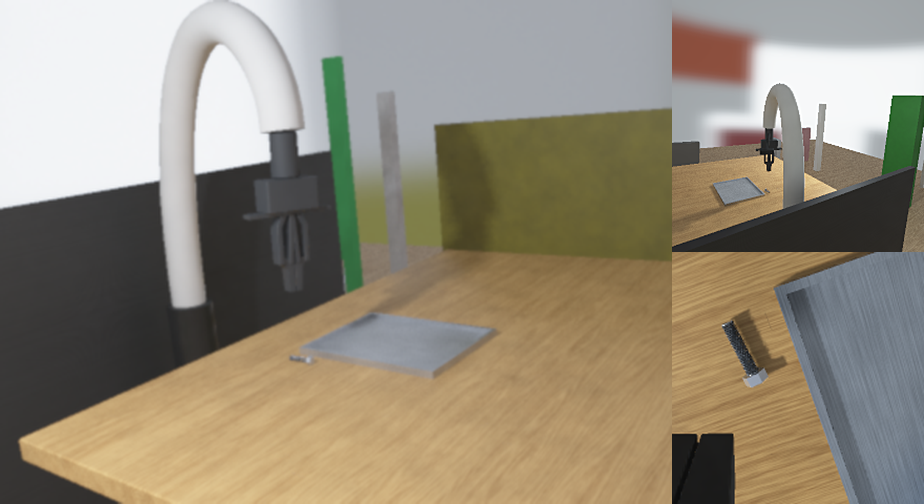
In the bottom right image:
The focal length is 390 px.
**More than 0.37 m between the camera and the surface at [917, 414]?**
no

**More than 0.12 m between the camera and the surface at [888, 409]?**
yes

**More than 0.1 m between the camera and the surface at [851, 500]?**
yes

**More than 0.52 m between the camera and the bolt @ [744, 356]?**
no

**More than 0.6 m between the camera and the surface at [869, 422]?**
no

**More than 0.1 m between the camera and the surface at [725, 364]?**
yes

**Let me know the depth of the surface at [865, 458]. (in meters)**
0.252 m

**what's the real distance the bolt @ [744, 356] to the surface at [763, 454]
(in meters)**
0.069 m

